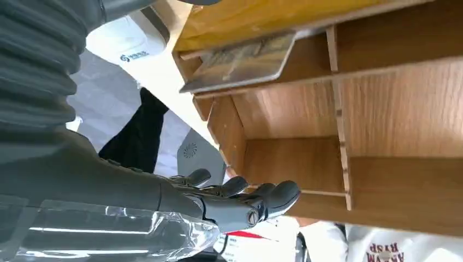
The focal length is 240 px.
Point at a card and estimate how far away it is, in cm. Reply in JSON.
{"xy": [241, 62], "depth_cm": 12.0}
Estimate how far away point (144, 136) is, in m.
1.344
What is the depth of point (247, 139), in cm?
25.3
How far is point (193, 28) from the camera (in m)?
0.165
